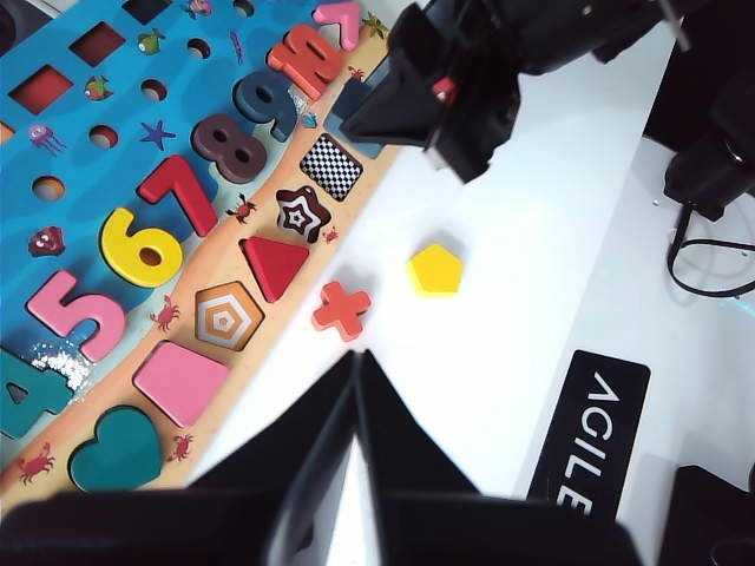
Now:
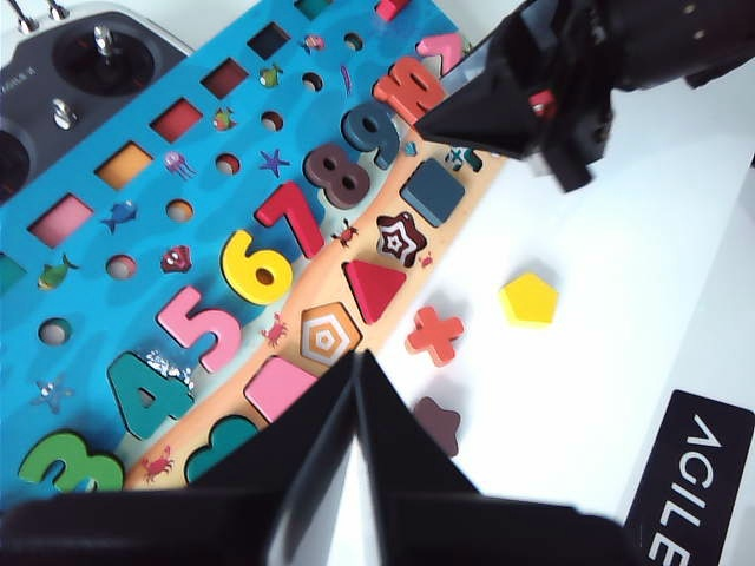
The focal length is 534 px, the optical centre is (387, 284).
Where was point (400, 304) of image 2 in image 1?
[304, 281]
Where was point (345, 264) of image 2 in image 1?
[242, 241]
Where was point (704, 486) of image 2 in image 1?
[604, 438]
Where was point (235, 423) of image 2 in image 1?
[124, 414]
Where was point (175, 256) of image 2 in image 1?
[45, 238]
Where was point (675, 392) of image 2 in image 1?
[576, 352]
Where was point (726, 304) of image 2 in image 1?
[621, 268]
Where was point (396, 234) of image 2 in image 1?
[298, 208]
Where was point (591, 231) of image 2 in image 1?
[494, 202]
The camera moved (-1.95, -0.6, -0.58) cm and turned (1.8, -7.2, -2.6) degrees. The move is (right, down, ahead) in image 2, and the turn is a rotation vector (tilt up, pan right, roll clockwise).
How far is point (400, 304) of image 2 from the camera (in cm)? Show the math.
Match in image 1: (304, 281)
Lens distortion: small
With the camera's turn undone = (304, 281) rotated by (-1.8, 7.2, 2.6) degrees = (372, 296)
Disparity in x = 372 - 400 = -28 px
Pixels from centre = 372 - 387 = -15 px
Depth = (focal length * move right - pixels from centre * move ahead) / disparity = (534 * (-1.95) - (-15) * (-0.58)) / (-28) = (-1041.3 - 8.7) / (-28) = -1050 / (-28) = 37.5 cm
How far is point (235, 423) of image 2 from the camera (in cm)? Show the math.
Match in image 1: (124, 414)
Lens distortion: small
With the camera's turn undone = (124, 414) rotated by (-1.8, 7.2, 2.6) degrees = (196, 415)
Disparity in x = 196 - 235 = -39 px
Pixels from centre = 196 - 387 = -191 px
Depth = (focal length * move right - pixels from centre * move ahead) / disparity = (534 * (-1.95) - (-191) * (-0.58)) / (-39) = (-1041.3 - 110.78) / (-39) = -1152.08 / (-39) = 29.5 cm
